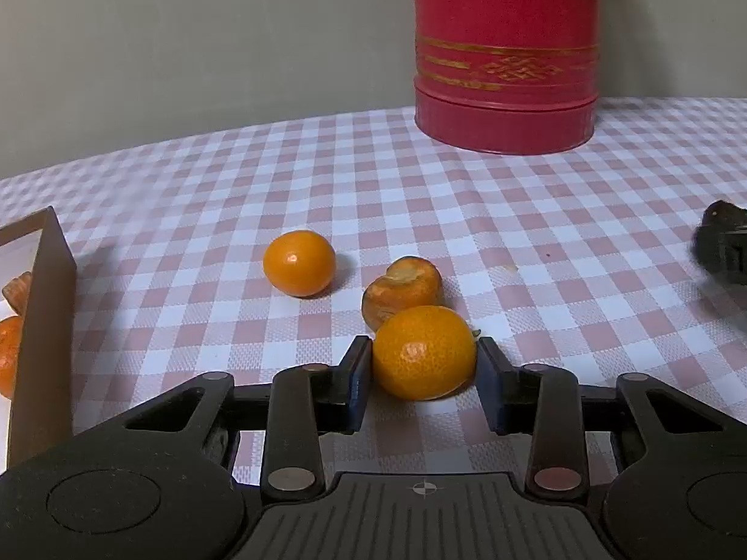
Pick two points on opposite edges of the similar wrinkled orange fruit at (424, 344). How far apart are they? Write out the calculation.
True span ≈ 3.1 cm
Edges: (424, 305), (424, 399)
Span in pixels = 399 − 305 = 94 px
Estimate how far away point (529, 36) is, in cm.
28.0
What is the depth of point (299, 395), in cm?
8.9
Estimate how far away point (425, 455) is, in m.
0.14
